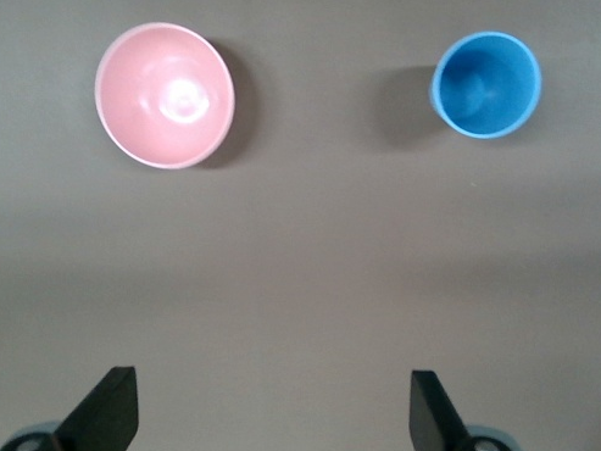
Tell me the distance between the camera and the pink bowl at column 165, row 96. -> About 49.2 centimetres from the camera.
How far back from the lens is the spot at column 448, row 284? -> About 51.7 centimetres from the camera.
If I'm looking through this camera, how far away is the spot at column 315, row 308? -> Roughly 53.8 centimetres.
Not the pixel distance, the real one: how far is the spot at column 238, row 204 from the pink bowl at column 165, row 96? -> Just about 13.6 centimetres.
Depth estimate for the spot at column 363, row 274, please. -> 52.4 centimetres.
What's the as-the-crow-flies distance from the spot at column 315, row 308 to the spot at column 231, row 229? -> 13.0 centimetres
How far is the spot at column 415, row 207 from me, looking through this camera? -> 50.3 centimetres.
